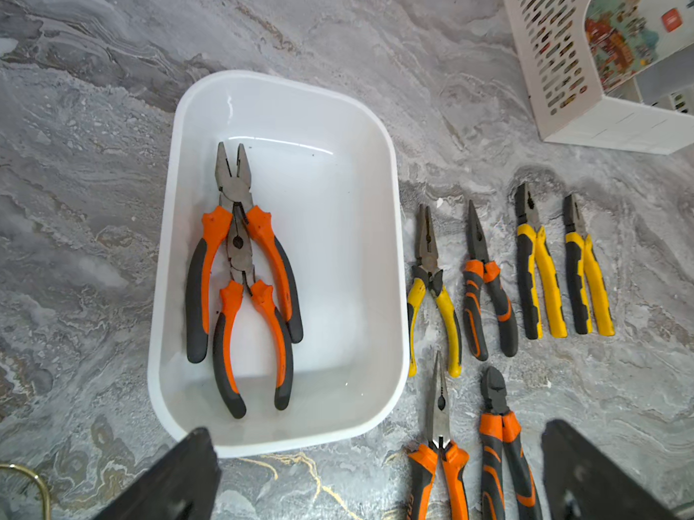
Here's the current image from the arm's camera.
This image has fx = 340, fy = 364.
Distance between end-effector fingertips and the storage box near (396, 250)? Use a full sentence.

From the end effector fingertips to the storage box it is 177mm.

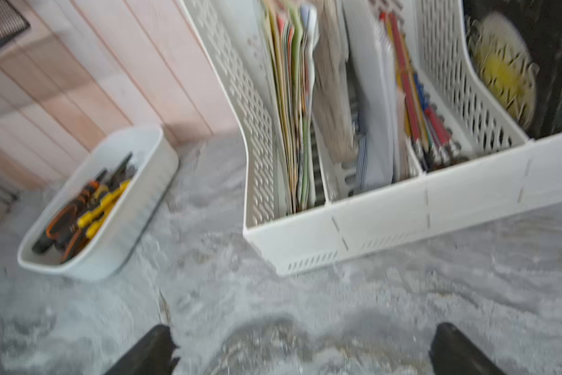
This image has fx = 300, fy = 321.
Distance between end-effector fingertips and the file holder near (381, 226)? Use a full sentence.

From the end effector fingertips to the file holder near (381, 226) it is 199mm.

